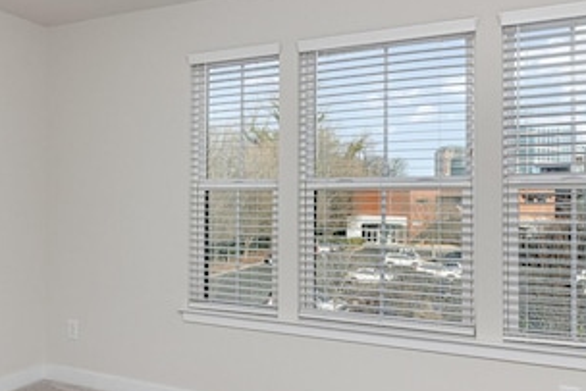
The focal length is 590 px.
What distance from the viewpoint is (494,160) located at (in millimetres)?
2991

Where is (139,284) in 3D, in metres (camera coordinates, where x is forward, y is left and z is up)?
(3.79, 1.02, -0.59)

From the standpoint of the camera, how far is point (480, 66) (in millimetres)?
3031

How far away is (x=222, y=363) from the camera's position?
3.54m

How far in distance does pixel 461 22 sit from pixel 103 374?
3058 millimetres

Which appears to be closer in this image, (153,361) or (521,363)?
(521,363)

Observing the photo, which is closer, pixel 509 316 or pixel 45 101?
pixel 509 316

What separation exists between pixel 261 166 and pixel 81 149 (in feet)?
4.41

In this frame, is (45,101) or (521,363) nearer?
(521,363)

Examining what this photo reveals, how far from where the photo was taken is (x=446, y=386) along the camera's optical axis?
306 centimetres

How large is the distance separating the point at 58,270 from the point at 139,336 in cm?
81

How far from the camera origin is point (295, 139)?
11.3 feet

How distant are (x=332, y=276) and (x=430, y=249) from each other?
1.85 ft

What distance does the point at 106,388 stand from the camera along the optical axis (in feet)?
12.5

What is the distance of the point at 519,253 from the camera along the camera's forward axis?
2.96m

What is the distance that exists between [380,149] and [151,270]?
5.42 ft

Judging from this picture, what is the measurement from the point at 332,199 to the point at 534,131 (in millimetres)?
1063

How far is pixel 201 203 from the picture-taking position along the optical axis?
12.1 ft

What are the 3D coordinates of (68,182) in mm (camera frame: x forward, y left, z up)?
(4015, 1587, 94)

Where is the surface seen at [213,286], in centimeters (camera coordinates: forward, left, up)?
(365, 51, -57)

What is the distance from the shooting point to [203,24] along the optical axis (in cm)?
364
